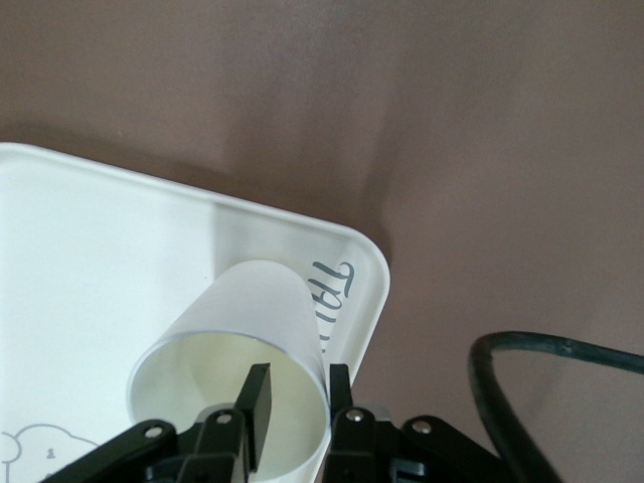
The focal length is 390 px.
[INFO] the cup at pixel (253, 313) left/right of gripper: left
